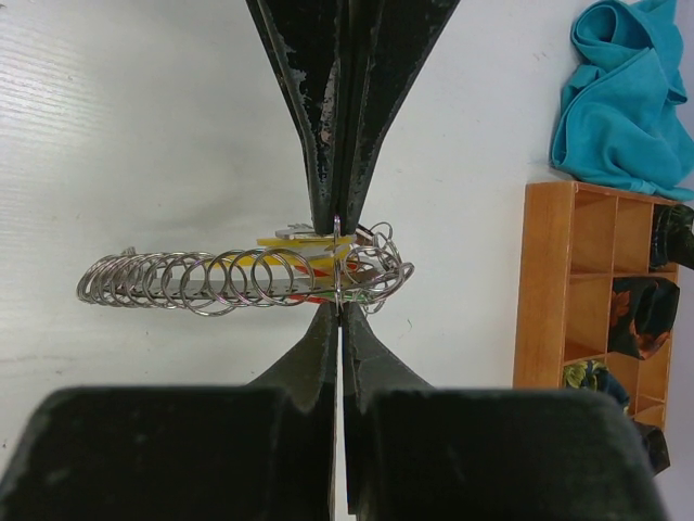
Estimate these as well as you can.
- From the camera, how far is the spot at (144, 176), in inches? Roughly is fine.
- 9 in.
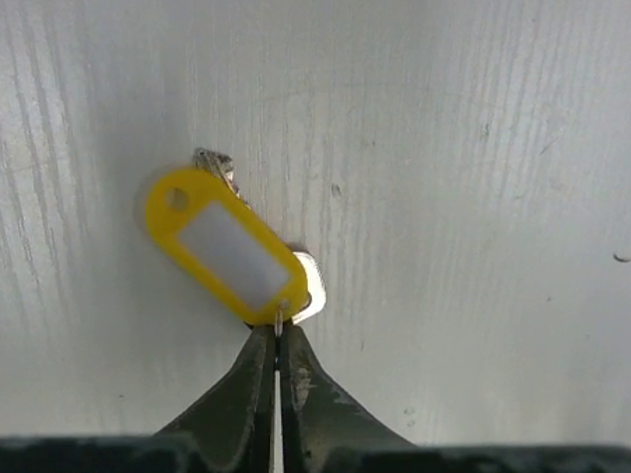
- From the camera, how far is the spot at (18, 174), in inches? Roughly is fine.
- 5 in.
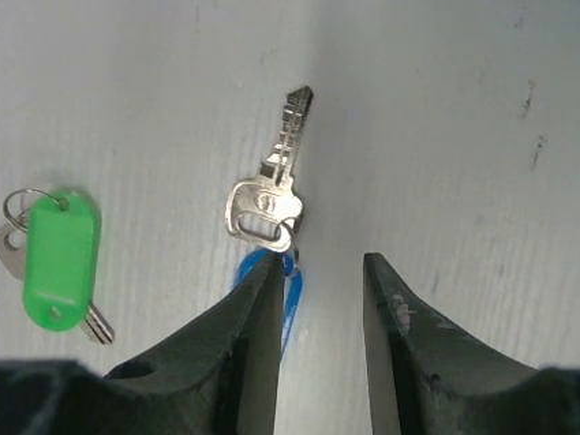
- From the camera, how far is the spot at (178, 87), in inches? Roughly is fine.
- 7 in.
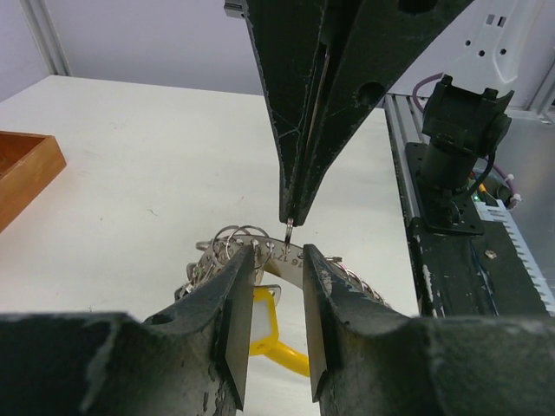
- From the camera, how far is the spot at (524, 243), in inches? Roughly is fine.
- 16 in.
